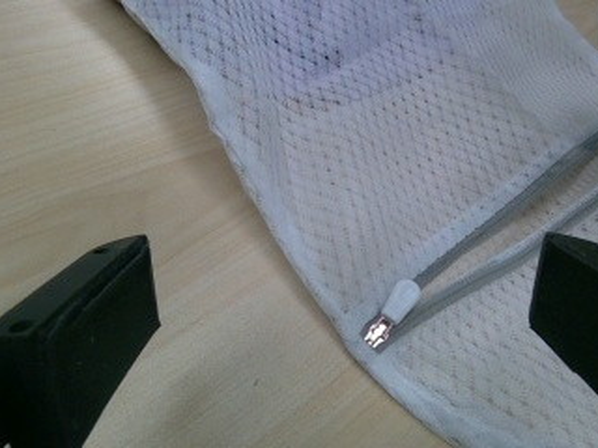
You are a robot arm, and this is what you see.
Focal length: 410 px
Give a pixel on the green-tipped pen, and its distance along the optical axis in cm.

The camera can't see the green-tipped pen from here.

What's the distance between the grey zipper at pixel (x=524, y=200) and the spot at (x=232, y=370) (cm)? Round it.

17 centimetres.

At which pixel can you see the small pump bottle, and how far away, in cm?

I don't see any small pump bottle in this image.

